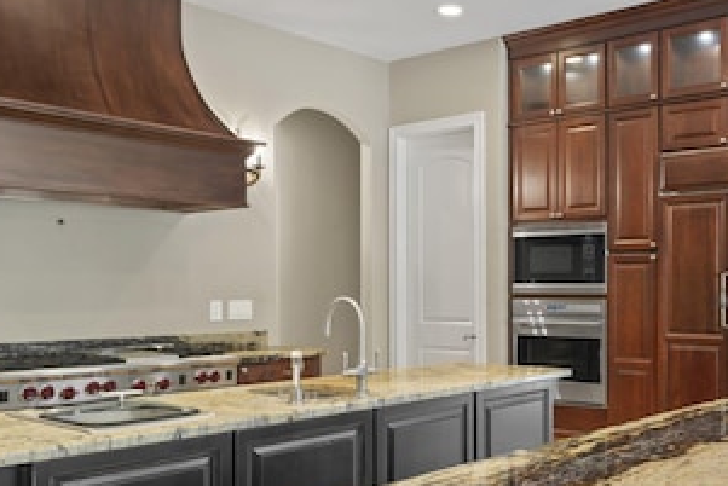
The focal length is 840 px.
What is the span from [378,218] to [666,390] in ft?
8.40

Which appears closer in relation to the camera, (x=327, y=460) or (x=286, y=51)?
(x=327, y=460)

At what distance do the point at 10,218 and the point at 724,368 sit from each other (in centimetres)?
393

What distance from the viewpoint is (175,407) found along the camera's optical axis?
2.67 metres

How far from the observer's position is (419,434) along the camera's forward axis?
10.1 feet

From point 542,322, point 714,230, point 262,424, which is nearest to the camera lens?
point 262,424

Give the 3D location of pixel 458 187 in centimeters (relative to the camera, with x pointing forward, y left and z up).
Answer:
(614, -70, 40)

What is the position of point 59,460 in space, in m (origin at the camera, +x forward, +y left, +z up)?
(2.20, 0.74, -0.54)

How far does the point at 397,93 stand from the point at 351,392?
3.89 meters

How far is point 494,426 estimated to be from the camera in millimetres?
3425

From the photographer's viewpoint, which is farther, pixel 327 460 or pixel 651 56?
pixel 651 56

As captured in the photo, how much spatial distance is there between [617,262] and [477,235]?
3.68ft

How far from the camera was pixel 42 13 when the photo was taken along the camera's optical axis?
14.6ft

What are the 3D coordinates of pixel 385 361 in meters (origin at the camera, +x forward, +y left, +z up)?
(6.36, -0.18, -0.90)

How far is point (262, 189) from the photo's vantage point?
5667 millimetres

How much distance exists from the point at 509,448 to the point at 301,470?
3.92 feet

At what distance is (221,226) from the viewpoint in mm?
5461

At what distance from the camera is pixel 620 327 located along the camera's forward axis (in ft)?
16.7

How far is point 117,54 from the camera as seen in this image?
184 inches

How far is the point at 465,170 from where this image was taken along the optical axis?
241 inches

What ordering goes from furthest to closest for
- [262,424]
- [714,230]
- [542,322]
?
[542,322] → [714,230] → [262,424]

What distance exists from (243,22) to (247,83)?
1.24 feet

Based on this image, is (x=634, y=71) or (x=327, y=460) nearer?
(x=327, y=460)
